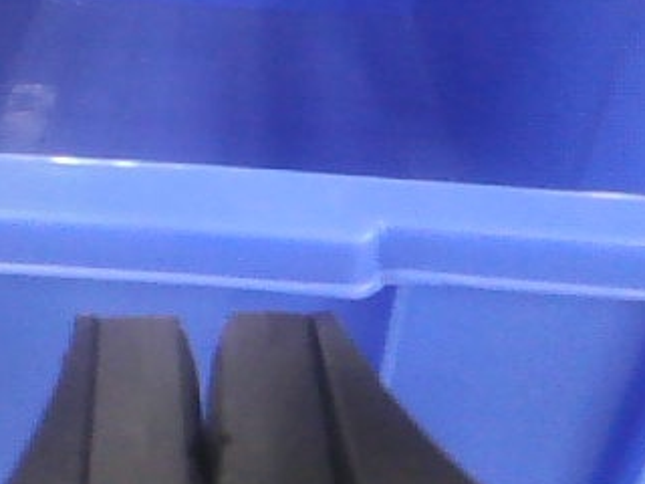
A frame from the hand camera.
The surface at (1, 406) appears at a camera distance of 24.2 cm.
The distance between the lens and the surface at (512, 329) is 23.5 cm.
From the viewpoint of this photo, the surface at (412, 234) is 20.6 cm away.
From the lens, the surface at (206, 1) is about 65.4 cm away.
The distance from the camera to the surface at (144, 224) is 19.6 cm.
Of the surface at (541, 285) and the surface at (353, 75), the one in front from the camera's view is the surface at (541, 285).
